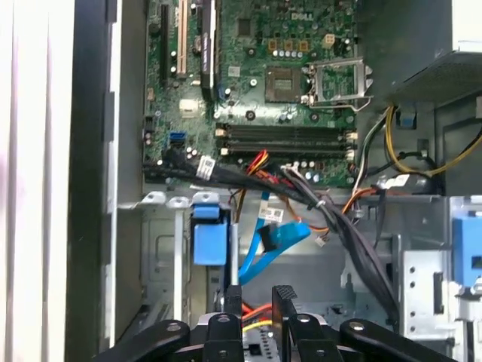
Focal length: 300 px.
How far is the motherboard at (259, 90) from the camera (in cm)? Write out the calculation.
Physical size ~ 24.4 cm
Edge pixels: (146, 87), (364, 94)
Size in the image = sqrt((364 - 146)**2 + (94 - 87)**2) = 218 px
Depth = focal length * physical size / size in the image = 300 * 24.4 / 218 = 33.6 cm
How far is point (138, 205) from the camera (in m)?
0.20
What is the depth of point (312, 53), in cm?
35.1
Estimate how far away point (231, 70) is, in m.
0.35
